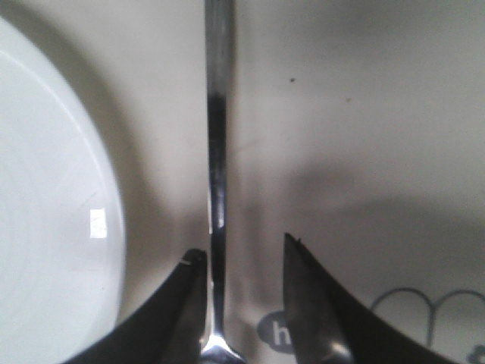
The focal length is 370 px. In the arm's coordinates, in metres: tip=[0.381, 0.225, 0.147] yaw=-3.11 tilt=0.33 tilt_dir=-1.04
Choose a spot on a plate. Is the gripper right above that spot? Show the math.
Plate: at (63, 231)
Where the gripper would land: (261, 249)
Gap right in the image ≈ -0.076 m
Gap up in the image ≈ 0.009 m
Image right, in the arm's axes = (cos(yaw), sin(yaw)) = (cos(-3.11), sin(-3.11)) = (-1.000, -0.032)
Image up, in the arm's axes = (-sin(yaw), cos(yaw)) = (0.032, -1.000)
Move = gap right * image right + gap up * image up = -0.076 * (-1.000, -0.032) + 0.009 * (0.032, -1.000) = (0.076, -0.007) m
New position = tip + move = (0.381, 0.225) + (0.076, -0.007) = (0.457, 0.218) m
Distance to move = sqrt(0.076^2 + (-0.007)^2) = 0.076 m
Lined up (within 0.02 m)? 0.076 >= 0.02, so no
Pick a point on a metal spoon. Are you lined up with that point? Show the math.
Metal spoon: at (216, 352)
Where the gripper would land: (261, 249)
Gap right in the image ≈ -0.018 m
Gap up in the image ≈ -0.040 m
Image right, in the arm's axes = (cos(yaw), sin(yaw)) = (cos(-3.11), sin(-3.11)) = (-1.000, -0.032)
Image up, in the arm's axes = (-sin(yaw), cos(yaw)) = (0.032, -1.000)
Move = gap right * image right + gap up * image up = -0.018 * (-1.000, -0.032) + (-0.040) * (0.032, -1.000) = (0.017, 0.041) m
New position = tip + move = (0.381, 0.225) + (0.017, 0.041) = (0.398, 0.266) m
Distance to move = sqrt(0.017^2 + 0.041^2) = 0.044 m
Lined up (within 0.02 m)? 0.044 >= 0.02, so no
